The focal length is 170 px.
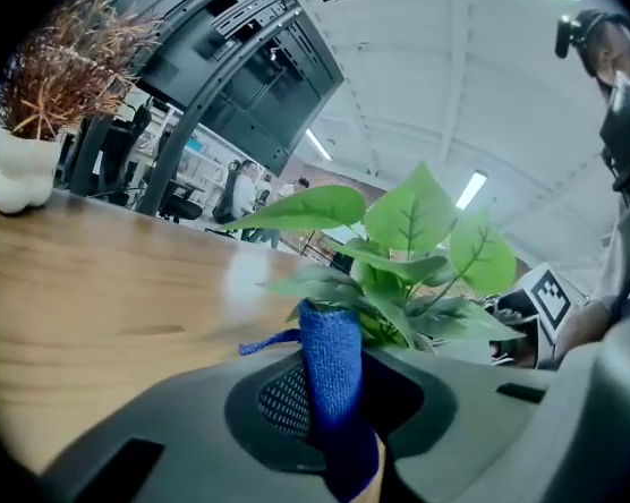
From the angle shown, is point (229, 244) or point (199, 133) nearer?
point (229, 244)

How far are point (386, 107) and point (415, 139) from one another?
26.95 inches

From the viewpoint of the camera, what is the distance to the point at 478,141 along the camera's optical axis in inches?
55.10

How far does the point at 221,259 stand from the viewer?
286 millimetres

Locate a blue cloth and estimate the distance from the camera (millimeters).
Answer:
[335, 377], 75 millimeters

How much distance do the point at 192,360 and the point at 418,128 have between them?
3.067 meters

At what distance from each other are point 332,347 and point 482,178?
8.578 ft

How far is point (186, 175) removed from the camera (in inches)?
93.00

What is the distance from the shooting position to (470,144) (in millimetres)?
1534

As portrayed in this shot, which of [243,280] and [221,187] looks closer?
[243,280]

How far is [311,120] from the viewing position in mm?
730

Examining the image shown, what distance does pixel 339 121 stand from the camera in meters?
2.686

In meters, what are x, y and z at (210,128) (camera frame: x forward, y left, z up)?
(0.441, 0.338, 0.386)

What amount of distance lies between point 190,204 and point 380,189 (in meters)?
3.487

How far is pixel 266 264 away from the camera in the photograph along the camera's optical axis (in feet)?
1.277

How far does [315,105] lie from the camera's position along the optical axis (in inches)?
27.19

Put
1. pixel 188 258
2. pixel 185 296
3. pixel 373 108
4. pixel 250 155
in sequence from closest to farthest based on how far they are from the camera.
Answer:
pixel 185 296
pixel 188 258
pixel 250 155
pixel 373 108

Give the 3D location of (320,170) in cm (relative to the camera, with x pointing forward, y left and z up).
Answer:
(382.7, -9.3, 190.5)
